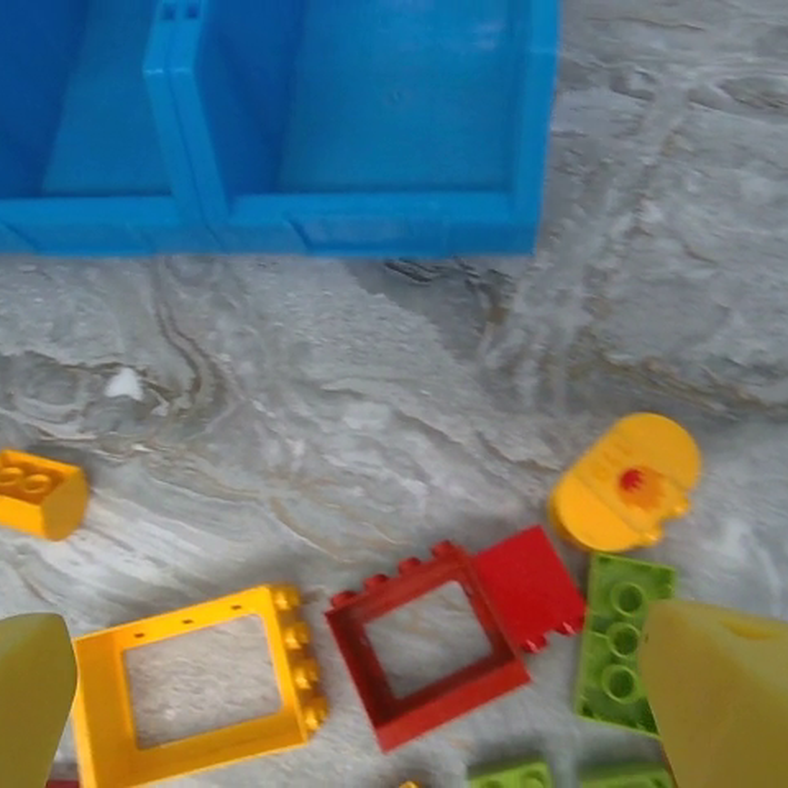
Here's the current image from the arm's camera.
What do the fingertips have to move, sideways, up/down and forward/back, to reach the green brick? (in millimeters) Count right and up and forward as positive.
[108, -123, 118]
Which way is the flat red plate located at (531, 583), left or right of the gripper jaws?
right
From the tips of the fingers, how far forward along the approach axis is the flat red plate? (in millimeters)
127
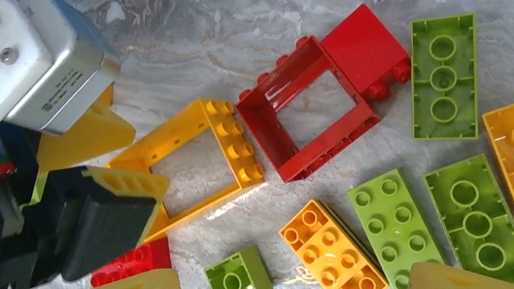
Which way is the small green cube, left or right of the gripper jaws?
left
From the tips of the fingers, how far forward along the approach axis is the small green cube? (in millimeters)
109
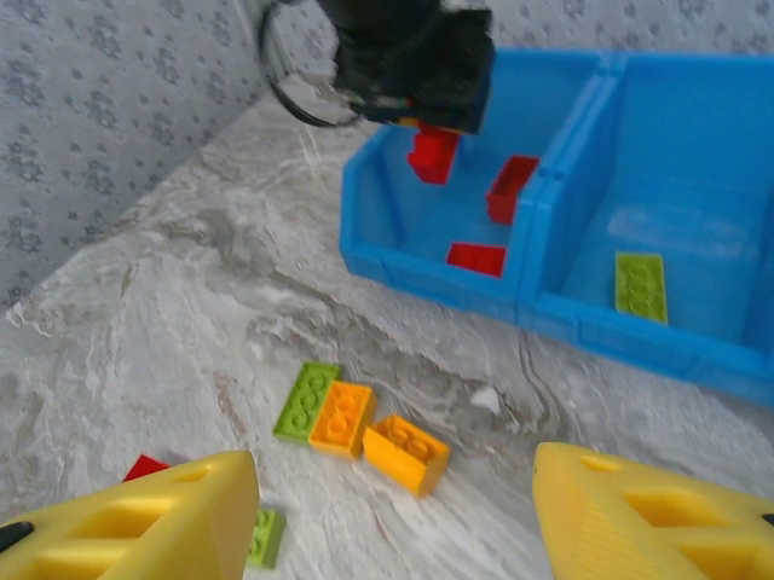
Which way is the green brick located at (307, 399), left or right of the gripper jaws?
left
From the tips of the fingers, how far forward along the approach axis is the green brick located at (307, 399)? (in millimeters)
219
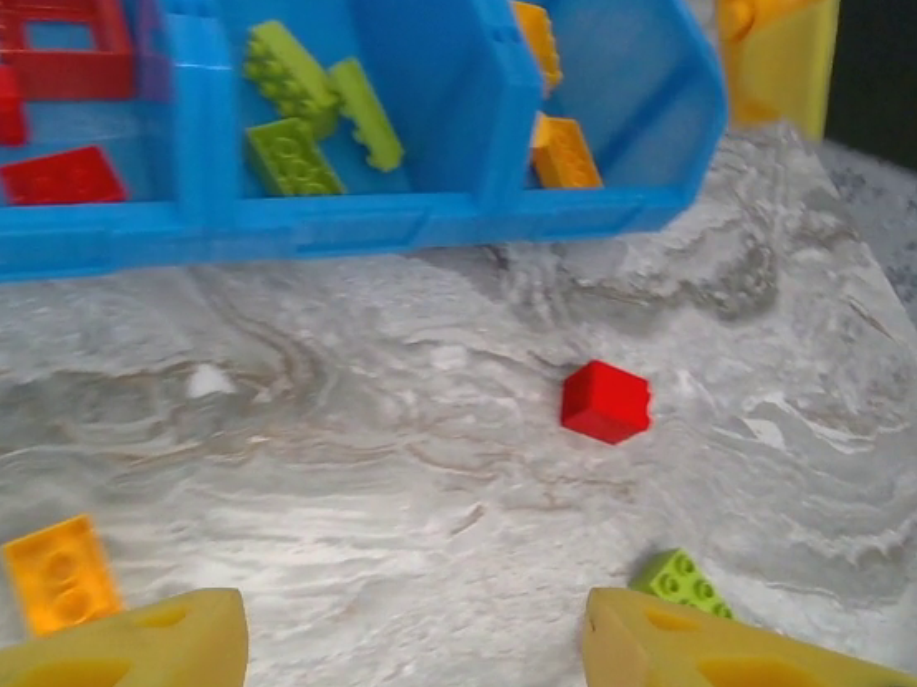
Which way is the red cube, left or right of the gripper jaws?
right
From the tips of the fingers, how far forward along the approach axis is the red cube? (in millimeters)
249
